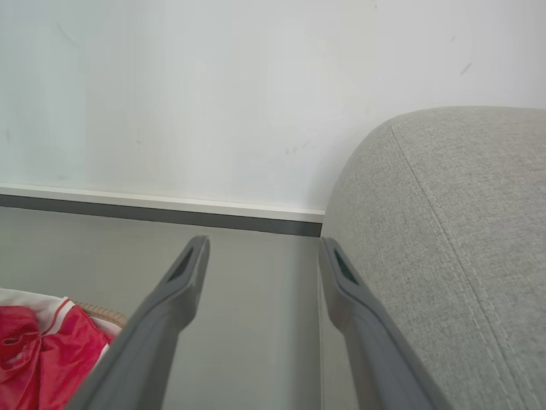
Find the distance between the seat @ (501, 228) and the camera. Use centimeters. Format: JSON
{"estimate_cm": 15.0}
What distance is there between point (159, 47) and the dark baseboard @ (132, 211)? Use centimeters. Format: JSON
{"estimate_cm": 35.1}
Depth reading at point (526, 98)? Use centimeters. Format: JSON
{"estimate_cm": 40.8}
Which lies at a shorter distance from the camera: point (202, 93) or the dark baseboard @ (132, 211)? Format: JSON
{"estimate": "point (202, 93)"}
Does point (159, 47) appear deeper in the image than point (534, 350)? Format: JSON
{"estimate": true}
